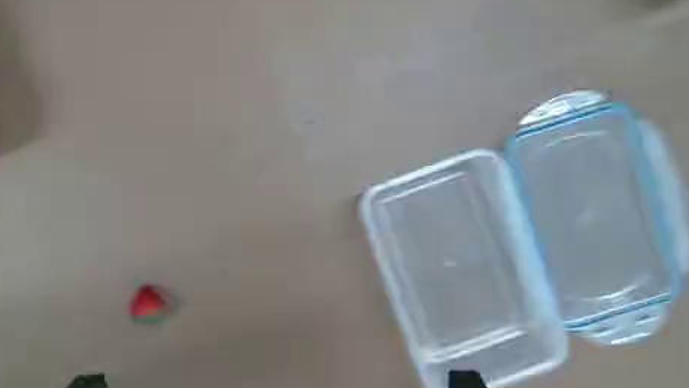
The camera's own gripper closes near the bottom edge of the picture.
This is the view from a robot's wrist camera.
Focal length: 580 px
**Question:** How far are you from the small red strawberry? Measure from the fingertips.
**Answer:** about 16.8 inches

